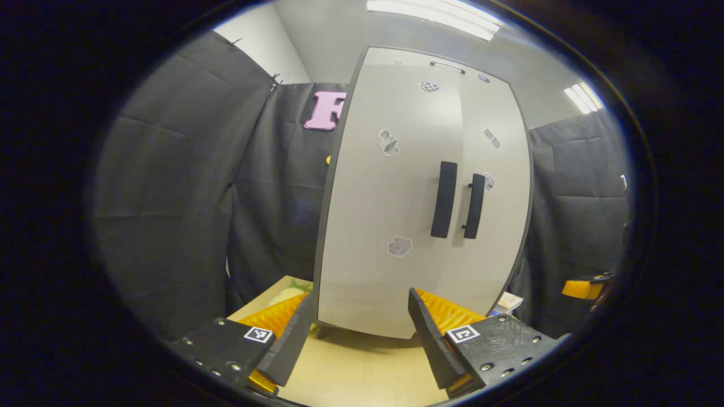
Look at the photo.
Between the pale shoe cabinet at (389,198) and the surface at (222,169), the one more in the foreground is the pale shoe cabinet at (389,198).
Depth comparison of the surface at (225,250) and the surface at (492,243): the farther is the surface at (225,250).
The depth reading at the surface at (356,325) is 38.4cm.
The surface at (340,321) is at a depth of 39.2cm.
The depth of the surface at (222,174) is 73.5cm.
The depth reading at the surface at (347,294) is 38.2cm.
